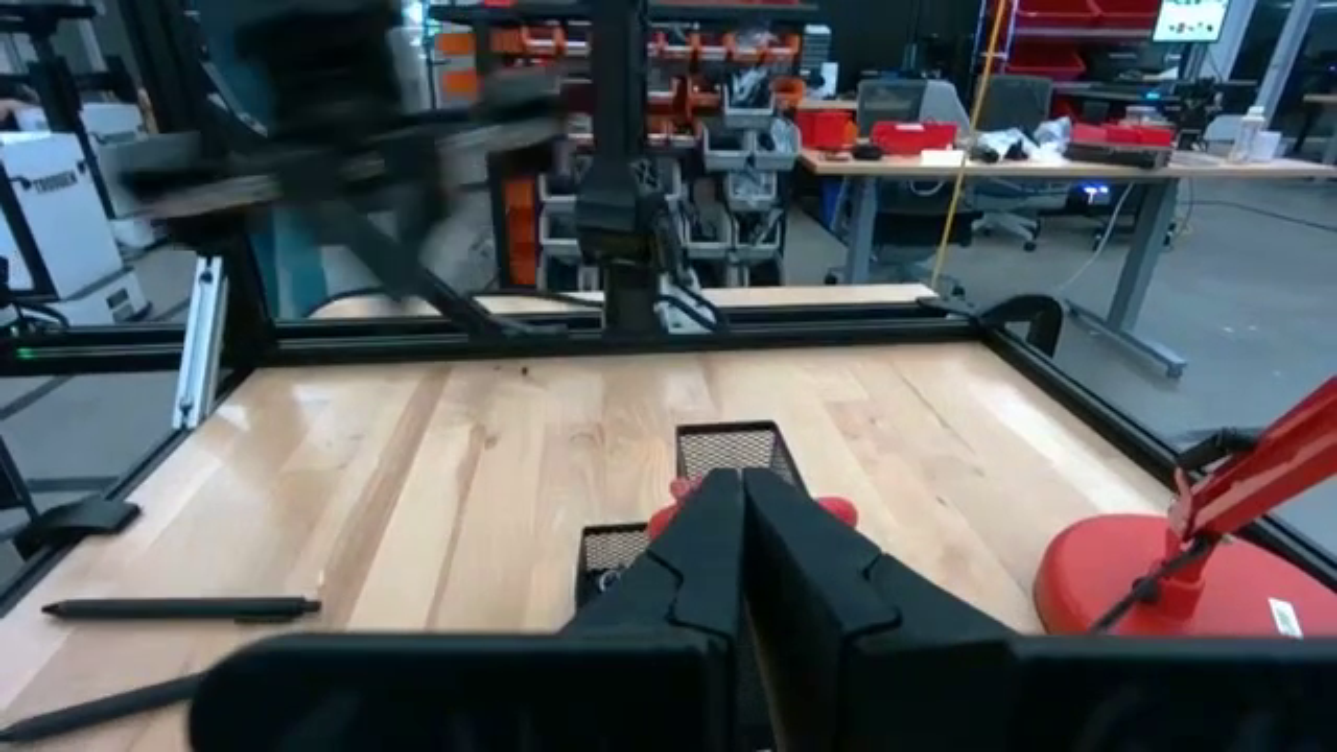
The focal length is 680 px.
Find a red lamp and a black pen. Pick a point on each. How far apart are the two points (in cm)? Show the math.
Red lamp: pixel (1143, 575), depth ≈ 34.6 cm
Black pen: pixel (99, 608), depth ≈ 35.4 cm
Difference across the image ≈ 54.9 cm
Depth difference = 35.4 - 34.6 = 0.8 cm
Straight-line distance = √(difference across the image² + depth difference²) = √(54.9² + 0.8²) = 54.9 cm
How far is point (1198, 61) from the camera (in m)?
3.686
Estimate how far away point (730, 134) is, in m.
2.096
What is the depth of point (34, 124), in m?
2.729
